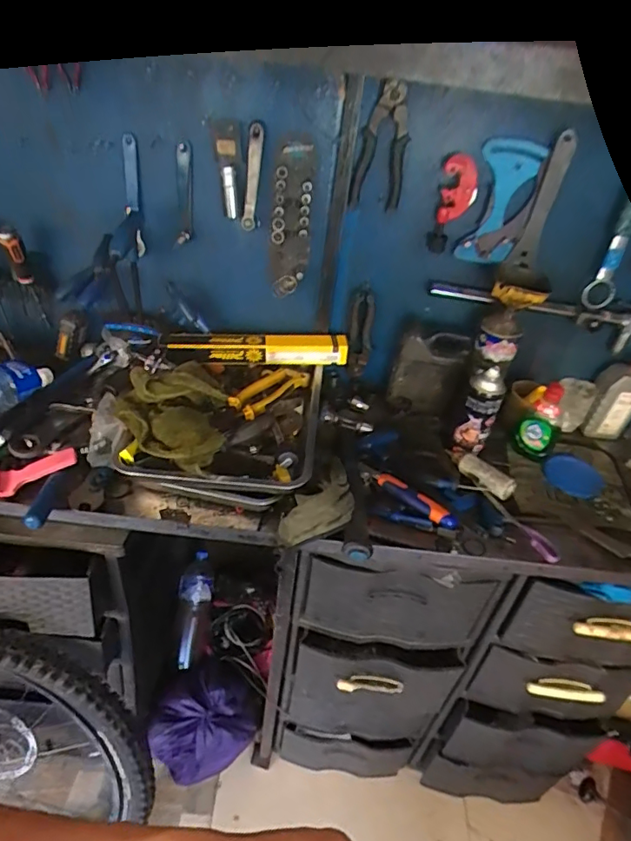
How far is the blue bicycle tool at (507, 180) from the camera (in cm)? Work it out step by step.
Edge pixels: (519, 138), (484, 264)
True size parallel to the image plane ≈ 21.4 cm
Size in pixels = √((519 − 484)² + (264 − 138)²) = 131 px
Focal length ≈ 520 px
Depth = focal length × true size / size in pixels = 520 × 21.4 / 131 = 84.9 cm
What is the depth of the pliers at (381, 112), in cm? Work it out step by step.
Edge pixels: (406, 82), (386, 210)
True size parallel to the image plane ≈ 20.1 cm
Size in pixels = √((406 − 386)² + (210 − 82)²) = 130 px
Depth = focal length × true size / size in pixels = 520 × 20.1 / 130 = 80.4 cm
